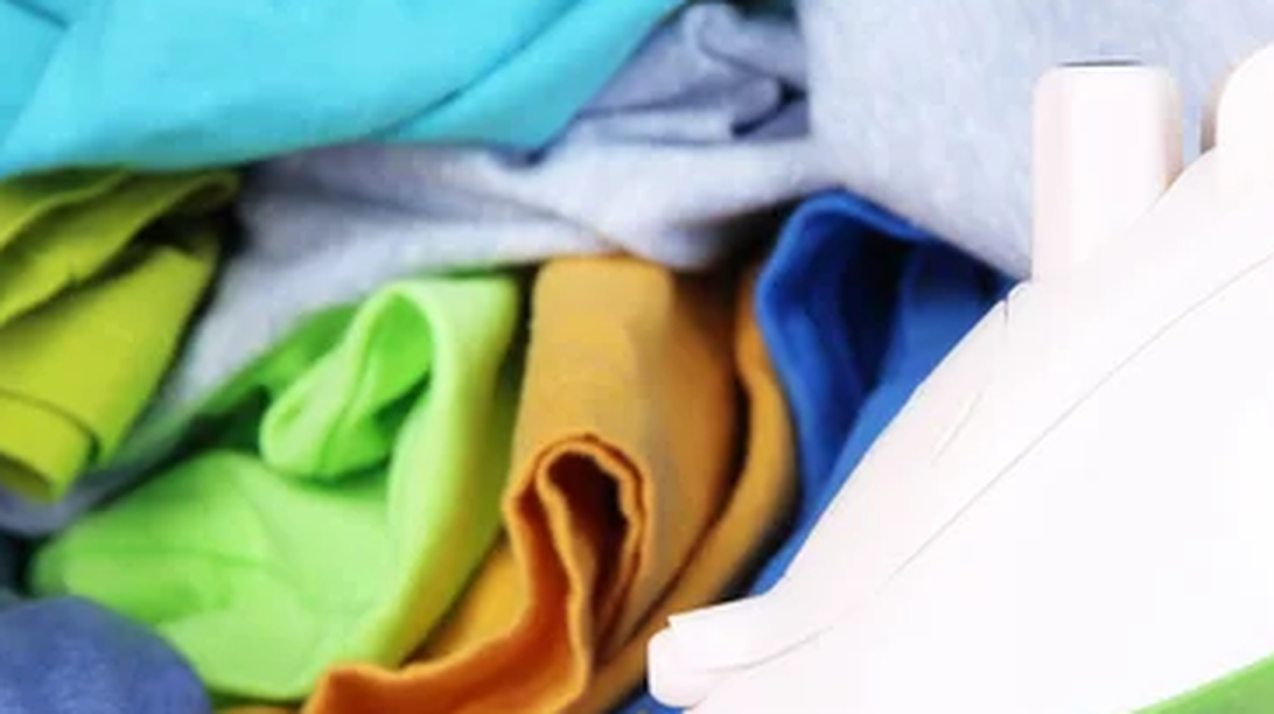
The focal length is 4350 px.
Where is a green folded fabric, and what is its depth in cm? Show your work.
Pixel: (320, 495)
Opposite edges: (152, 628), (519, 313)
Apparent size = √((519 - 152)² + (628 - 313)²) = 484 px
Actual size ≈ 7.3 cm
Distance from the camera = focal length · actual size / apparent size = 4350 · 7.3 / 484 = 65.6 cm
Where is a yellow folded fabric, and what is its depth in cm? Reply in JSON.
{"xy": [565, 558], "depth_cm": 62.3}
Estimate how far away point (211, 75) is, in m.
0.625
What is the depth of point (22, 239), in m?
0.648
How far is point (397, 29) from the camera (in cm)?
63.1
